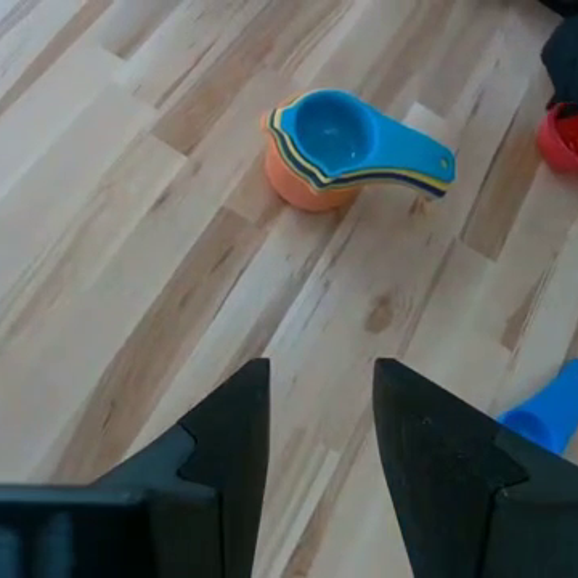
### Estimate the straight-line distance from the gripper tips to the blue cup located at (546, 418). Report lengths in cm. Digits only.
35.3

